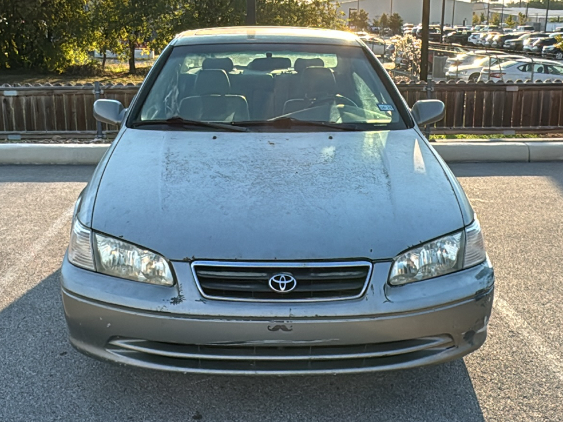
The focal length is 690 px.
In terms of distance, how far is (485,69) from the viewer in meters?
24.6

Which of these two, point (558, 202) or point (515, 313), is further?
point (558, 202)

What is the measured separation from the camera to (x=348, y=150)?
3.58m

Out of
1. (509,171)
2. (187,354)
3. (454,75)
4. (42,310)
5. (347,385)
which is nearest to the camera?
(187,354)

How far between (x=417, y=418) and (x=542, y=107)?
9166 mm

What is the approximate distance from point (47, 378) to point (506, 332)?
2.46 metres

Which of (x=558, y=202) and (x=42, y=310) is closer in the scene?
(x=42, y=310)

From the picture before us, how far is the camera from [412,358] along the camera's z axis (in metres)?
2.83

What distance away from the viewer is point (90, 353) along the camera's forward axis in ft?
9.41

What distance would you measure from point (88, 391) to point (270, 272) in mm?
1147

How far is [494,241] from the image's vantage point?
217 inches

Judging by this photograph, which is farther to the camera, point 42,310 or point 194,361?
point 42,310

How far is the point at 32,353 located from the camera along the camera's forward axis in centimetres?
356

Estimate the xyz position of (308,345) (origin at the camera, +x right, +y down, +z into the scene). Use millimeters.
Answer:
(106, 526, 2701)

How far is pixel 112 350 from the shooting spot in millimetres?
2814

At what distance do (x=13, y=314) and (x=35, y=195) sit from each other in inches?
121

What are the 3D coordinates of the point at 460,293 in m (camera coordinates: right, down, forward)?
(0.73, 0.34, 2.83)

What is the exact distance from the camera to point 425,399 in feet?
10.3

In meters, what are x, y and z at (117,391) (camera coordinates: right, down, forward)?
(-0.76, 0.83, 3.18)

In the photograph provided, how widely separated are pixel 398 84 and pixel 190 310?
8.63 metres

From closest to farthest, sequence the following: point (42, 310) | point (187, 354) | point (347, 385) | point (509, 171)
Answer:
point (187, 354)
point (347, 385)
point (42, 310)
point (509, 171)

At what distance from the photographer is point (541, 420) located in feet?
9.87

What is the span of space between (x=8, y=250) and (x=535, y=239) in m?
4.12
